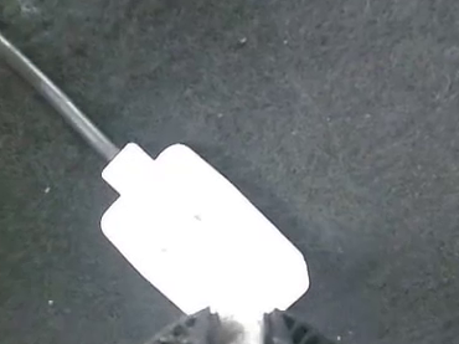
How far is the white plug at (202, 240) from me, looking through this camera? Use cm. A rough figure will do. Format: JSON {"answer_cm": 14}
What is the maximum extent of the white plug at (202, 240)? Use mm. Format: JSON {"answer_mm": 54}
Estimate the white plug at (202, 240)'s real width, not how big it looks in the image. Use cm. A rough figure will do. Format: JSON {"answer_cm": 3}
